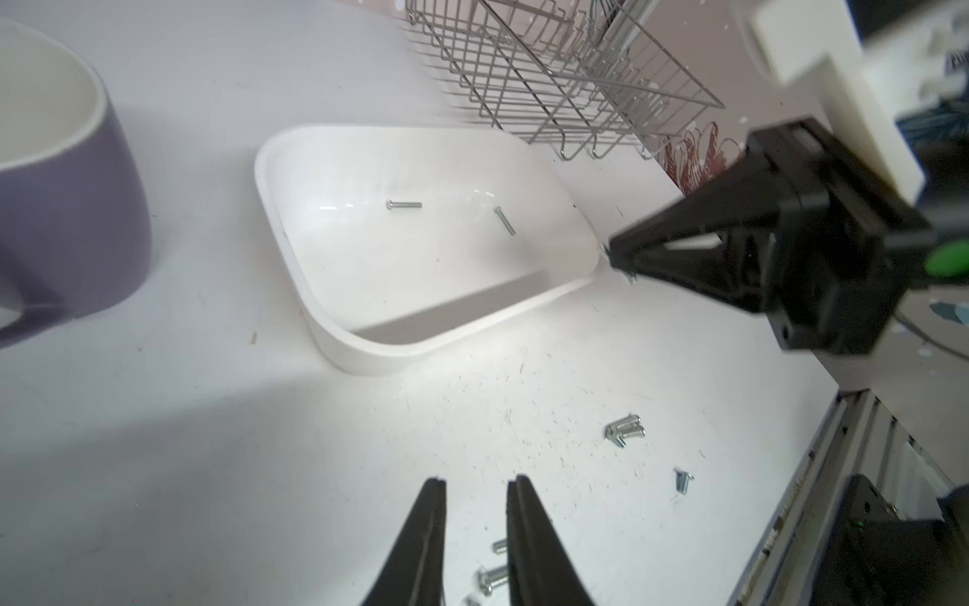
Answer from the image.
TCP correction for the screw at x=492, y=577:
0.3 in right, 5.4 in down.
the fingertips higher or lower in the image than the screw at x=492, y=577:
Higher.
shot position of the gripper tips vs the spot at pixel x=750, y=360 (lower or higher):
Lower.
